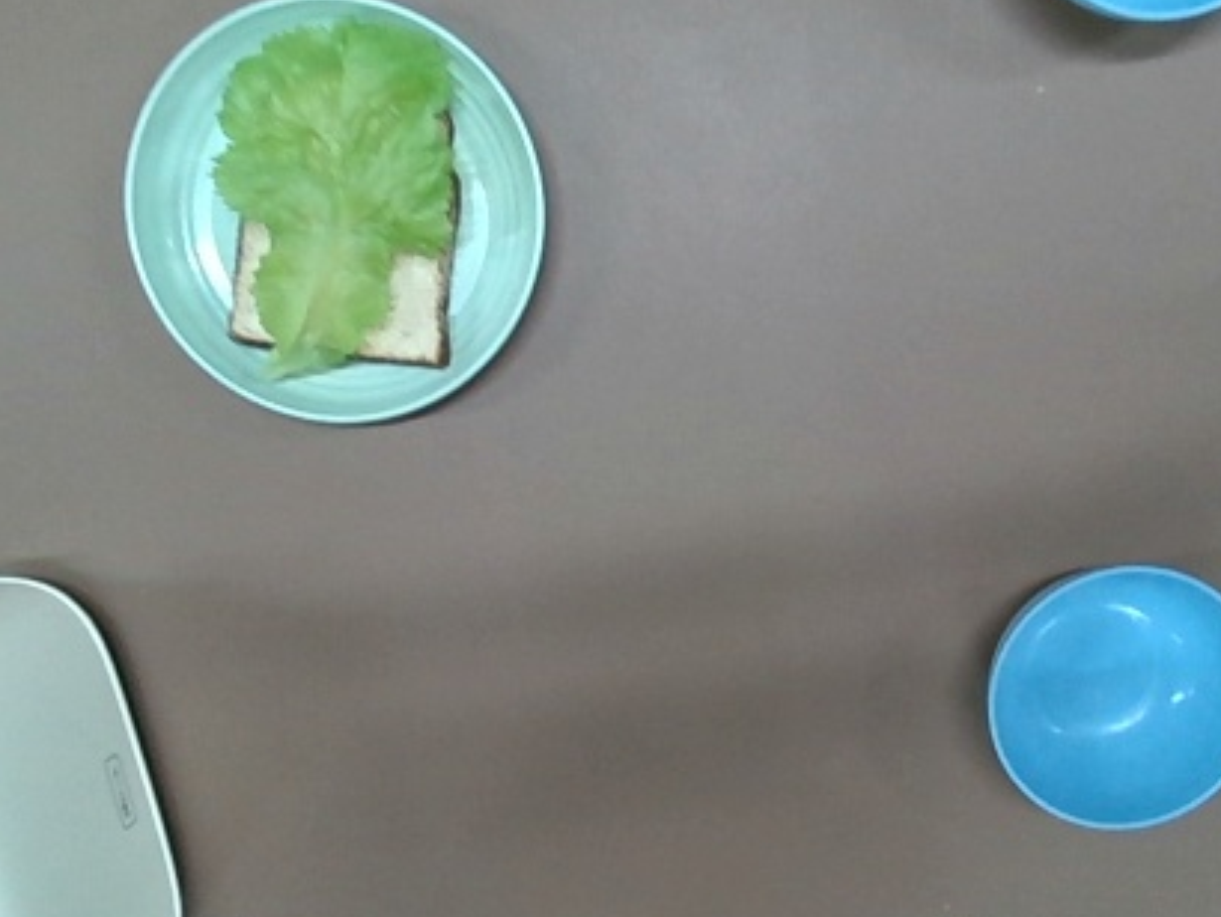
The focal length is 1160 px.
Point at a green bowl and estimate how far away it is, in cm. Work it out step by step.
Location: (183, 233)
Opposite edges: (126, 206), (543, 206)
Size in the image = 543 - 126 = 417 px
Actual size ~ 19.8 cm
Depth = focal length * actual size / size in the image = 1160 * 19.8 / 417 = 55.1 cm
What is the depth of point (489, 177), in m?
0.555
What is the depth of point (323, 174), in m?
0.534
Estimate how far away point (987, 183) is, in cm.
56.0
